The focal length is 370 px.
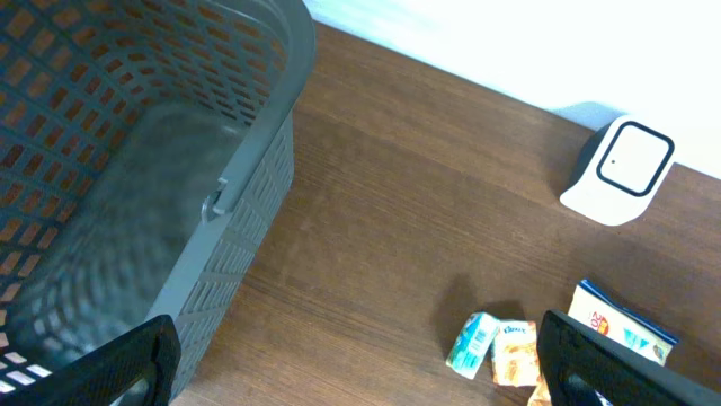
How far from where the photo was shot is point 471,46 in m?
0.528

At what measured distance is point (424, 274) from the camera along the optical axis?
0.502m

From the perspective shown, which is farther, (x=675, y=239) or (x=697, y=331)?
(x=675, y=239)

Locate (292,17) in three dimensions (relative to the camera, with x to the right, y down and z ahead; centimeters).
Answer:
(-4.9, -13.1, 25.6)

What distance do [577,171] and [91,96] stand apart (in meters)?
0.636

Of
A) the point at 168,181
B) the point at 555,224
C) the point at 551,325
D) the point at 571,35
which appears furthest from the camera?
the point at 555,224

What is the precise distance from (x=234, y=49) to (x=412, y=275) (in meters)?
0.347

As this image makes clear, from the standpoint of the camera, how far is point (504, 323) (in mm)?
463

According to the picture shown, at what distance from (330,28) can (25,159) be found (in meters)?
0.444

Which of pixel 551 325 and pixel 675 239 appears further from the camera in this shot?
pixel 675 239

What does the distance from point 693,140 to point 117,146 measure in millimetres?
801

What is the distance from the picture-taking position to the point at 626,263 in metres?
0.517

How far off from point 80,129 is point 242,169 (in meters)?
0.329

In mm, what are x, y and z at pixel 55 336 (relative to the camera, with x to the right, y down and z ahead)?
(-376, 162, 444)

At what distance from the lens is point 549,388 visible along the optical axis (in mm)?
89

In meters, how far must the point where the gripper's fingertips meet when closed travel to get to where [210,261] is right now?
0.165

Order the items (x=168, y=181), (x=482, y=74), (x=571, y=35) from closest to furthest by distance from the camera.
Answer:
(x=571, y=35) < (x=168, y=181) < (x=482, y=74)

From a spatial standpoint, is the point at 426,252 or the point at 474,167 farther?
the point at 474,167

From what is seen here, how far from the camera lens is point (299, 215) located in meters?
0.516

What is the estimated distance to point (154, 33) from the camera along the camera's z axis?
38.0cm

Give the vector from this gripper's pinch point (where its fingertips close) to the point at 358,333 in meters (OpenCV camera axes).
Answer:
(-0.004, 0.135, 0.384)

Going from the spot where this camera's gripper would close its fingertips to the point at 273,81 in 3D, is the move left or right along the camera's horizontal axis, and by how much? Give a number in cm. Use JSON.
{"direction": "left", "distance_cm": 8.9}

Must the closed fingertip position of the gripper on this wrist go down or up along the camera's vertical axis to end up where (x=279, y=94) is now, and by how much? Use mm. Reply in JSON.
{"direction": "up", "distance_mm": 106}

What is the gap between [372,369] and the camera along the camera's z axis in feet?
1.536

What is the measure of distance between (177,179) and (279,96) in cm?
32.6

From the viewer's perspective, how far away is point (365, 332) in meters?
0.480

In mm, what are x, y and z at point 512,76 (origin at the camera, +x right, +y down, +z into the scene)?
(225, -192, 547)
